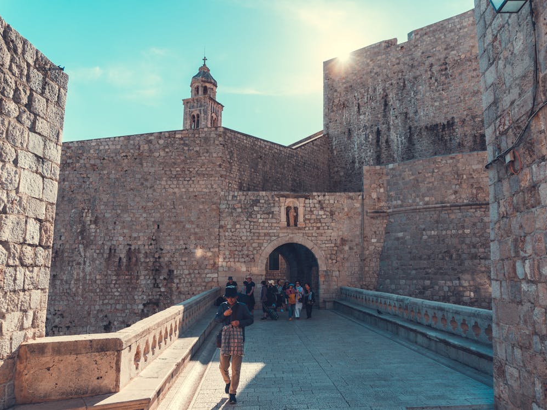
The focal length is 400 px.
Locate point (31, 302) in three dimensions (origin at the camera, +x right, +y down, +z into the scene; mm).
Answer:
(-2210, 894, 3700)

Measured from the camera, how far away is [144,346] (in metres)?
4.62

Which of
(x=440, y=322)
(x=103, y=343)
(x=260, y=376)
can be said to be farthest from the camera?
(x=440, y=322)

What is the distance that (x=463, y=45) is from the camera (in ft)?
64.3

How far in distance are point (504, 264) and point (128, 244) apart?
48.8 ft

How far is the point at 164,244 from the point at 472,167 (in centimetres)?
1221

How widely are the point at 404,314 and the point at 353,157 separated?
48.0ft

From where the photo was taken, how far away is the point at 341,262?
15.7 m

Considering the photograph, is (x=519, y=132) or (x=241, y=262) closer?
(x=519, y=132)

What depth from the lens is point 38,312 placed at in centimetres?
378

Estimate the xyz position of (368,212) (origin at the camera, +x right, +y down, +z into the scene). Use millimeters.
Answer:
(3848, 318, 15812)

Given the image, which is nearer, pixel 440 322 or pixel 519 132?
pixel 519 132

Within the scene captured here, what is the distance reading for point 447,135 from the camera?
783 inches

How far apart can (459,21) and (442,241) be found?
12329mm

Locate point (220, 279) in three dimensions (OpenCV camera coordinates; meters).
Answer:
(-2.06, 2.93, 15.60)

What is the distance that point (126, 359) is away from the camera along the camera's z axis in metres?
3.82

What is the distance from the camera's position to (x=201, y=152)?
16.7 meters

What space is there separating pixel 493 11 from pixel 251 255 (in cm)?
1270

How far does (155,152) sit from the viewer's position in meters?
16.8

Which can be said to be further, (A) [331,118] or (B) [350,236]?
(A) [331,118]

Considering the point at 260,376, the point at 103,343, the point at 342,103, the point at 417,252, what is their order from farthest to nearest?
the point at 342,103 → the point at 417,252 → the point at 260,376 → the point at 103,343

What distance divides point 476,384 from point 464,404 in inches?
34.9

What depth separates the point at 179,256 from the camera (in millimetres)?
15905
